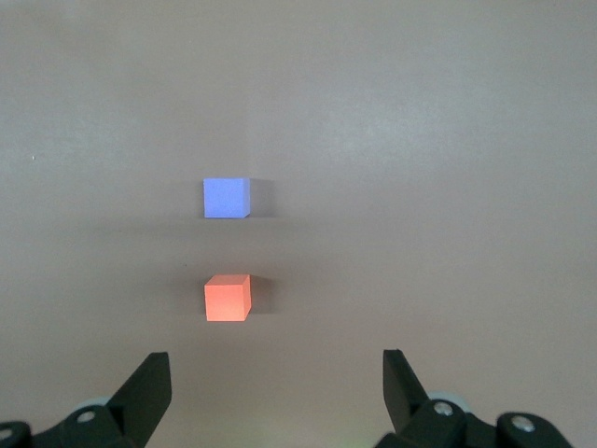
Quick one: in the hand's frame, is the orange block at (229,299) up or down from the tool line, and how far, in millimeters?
down: 104
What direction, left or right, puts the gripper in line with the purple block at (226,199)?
left
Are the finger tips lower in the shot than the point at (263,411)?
no
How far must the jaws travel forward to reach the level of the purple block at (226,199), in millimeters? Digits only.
393
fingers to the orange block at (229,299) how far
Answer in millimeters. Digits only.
427
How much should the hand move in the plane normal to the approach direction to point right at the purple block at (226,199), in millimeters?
left: 98, up: 54
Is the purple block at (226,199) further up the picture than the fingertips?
yes
